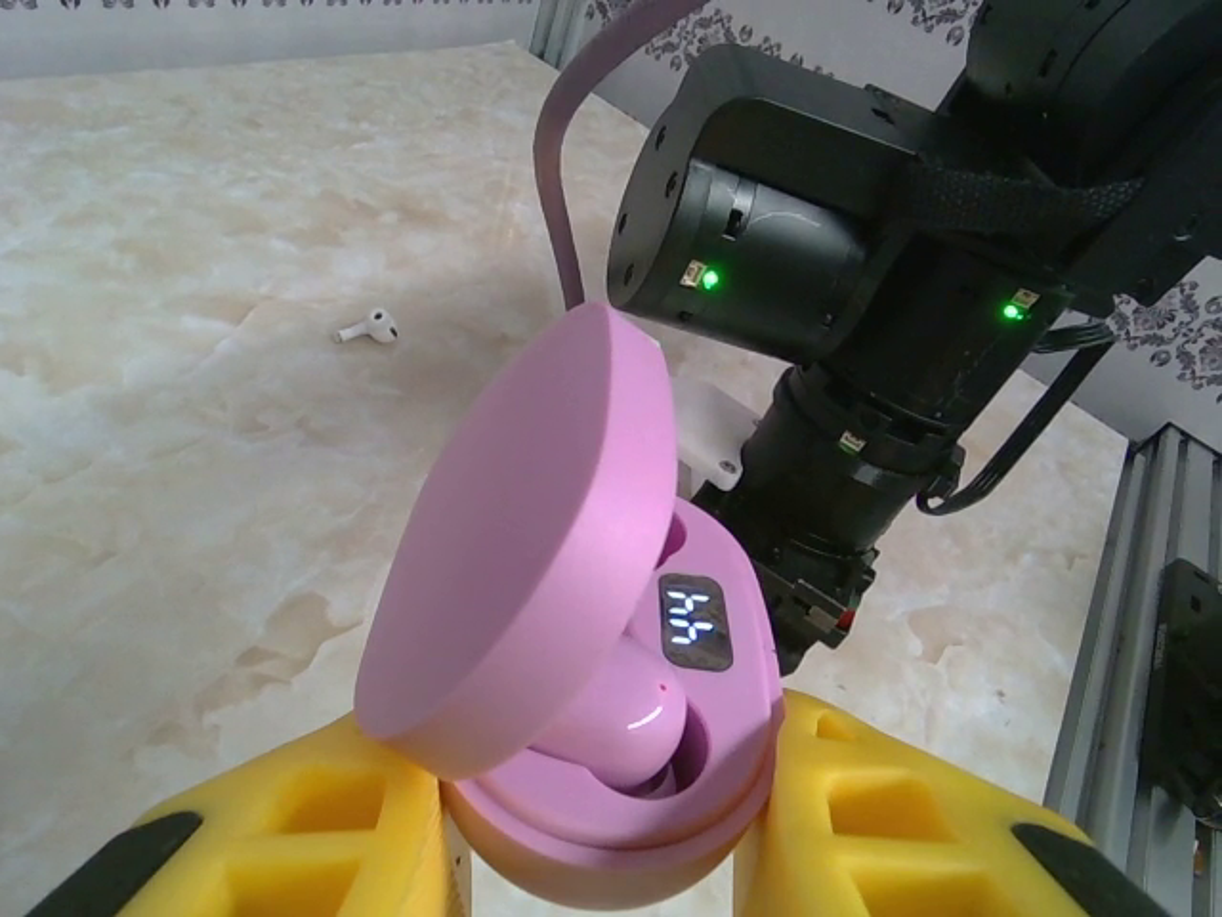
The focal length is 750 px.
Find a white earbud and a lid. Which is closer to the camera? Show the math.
White earbud: pixel (379, 325), depth: about 39.9 cm
Lid: pixel (527, 554), depth: about 6.0 cm
Comparison: 6.0 < 39.9
Closer to the camera: lid
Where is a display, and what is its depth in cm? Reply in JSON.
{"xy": [694, 602], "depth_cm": 9.4}
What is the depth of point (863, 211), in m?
0.18
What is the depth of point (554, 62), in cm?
84.1
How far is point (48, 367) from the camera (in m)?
0.33
